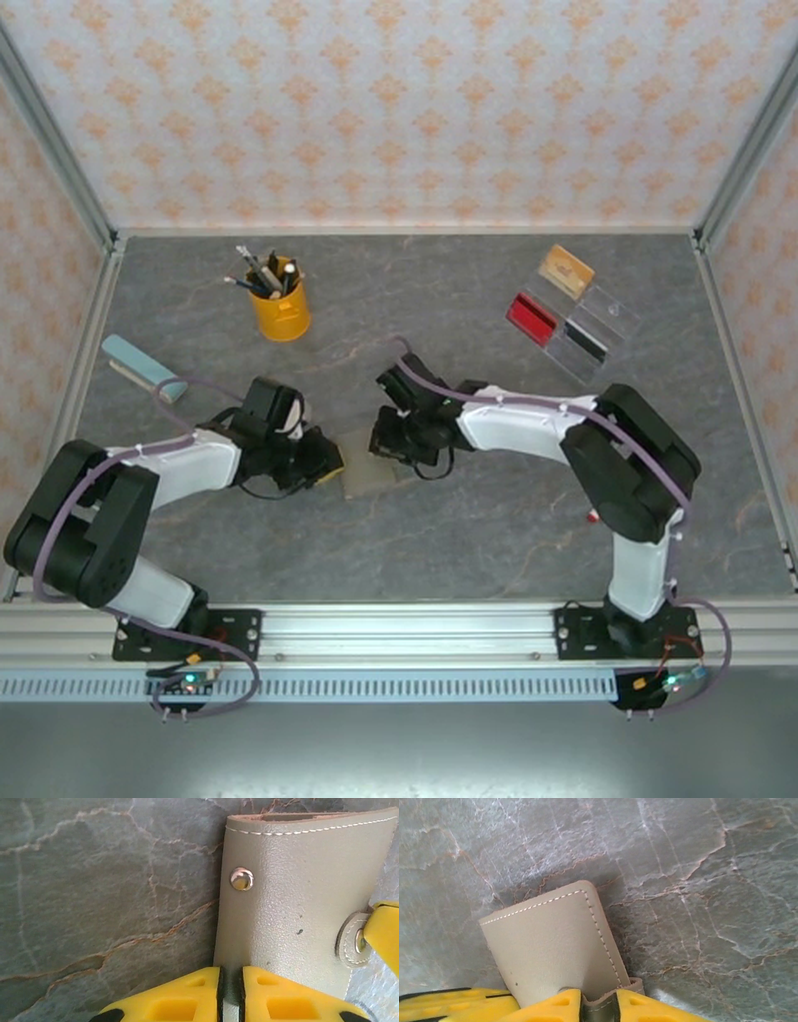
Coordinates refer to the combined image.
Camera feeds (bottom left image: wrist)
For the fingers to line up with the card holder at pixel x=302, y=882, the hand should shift 21 millimeters to the right.
